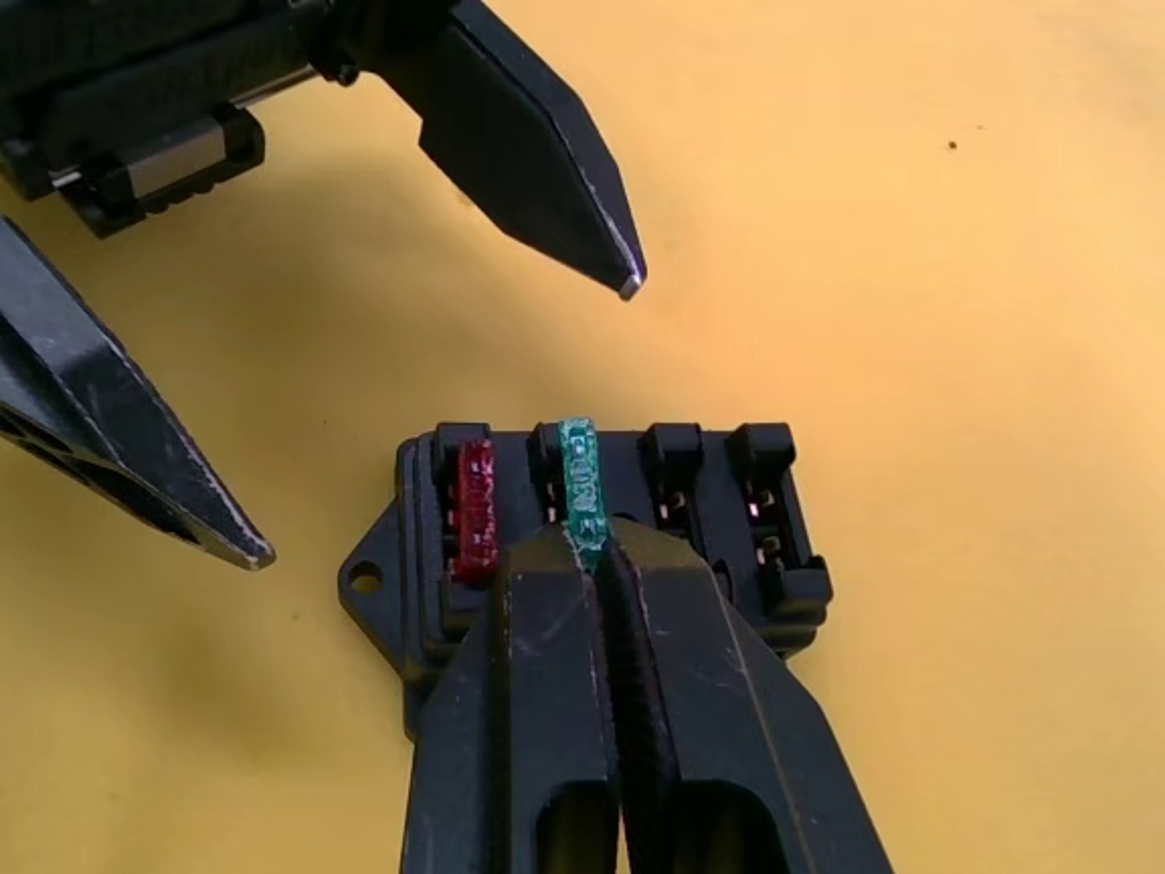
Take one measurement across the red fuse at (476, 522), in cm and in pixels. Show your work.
Real span ≈ 2.4 cm
Edge pixels: (476, 440), (476, 585)
Span in the image = 585 - 440 = 145 px
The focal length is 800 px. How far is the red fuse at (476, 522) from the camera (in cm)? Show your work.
Distance = focal length · real span / span in the image = 800 · 2.4 / 145 = 13.2 cm
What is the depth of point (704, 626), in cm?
7.1
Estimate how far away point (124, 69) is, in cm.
12.0
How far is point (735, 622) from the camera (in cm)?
7.2
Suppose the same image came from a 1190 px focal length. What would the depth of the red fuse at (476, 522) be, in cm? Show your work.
Distance = focal length · real span / span in the image = 1190 · 2.4 / 145 = 19.7 cm
